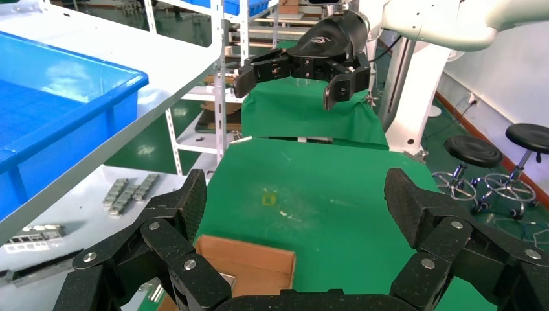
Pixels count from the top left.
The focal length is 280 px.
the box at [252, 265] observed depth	51.3 cm
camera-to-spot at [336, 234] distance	59.1 cm
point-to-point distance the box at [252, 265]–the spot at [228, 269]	4.3 cm
